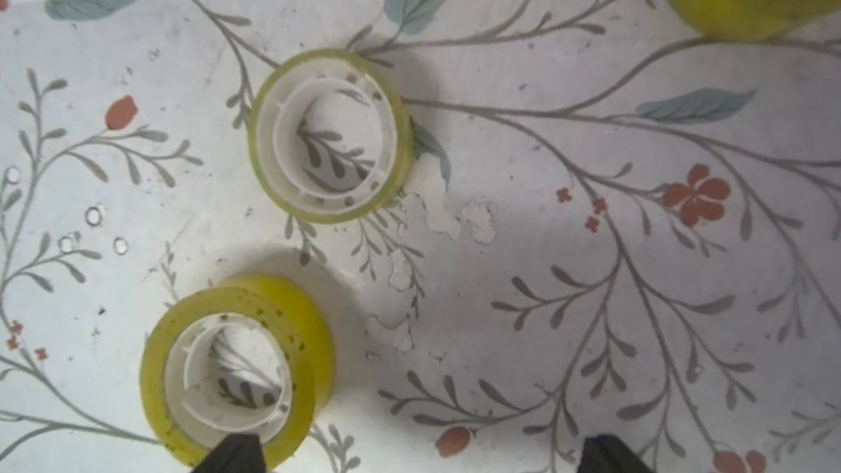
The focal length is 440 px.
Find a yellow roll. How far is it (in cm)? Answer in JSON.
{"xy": [257, 306], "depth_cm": 11.3}
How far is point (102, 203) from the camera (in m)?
0.135
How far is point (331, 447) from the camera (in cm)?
13.2
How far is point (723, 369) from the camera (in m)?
0.119
